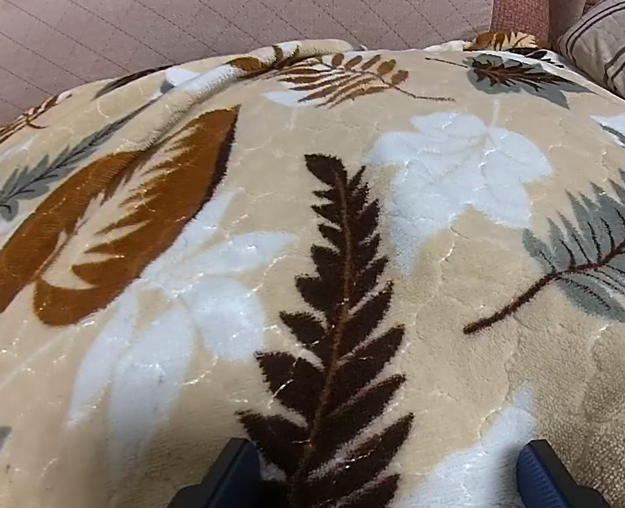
Is point <322, 270> farther from the camera than point <423, 497>? (yes/no)

yes

Could you estimate how far point <386, 194> is from the camera, in mm?

About 179 millimetres from the camera.

Quick one: depth of point <601, 381>, in mm?

Looks like 105 millimetres.

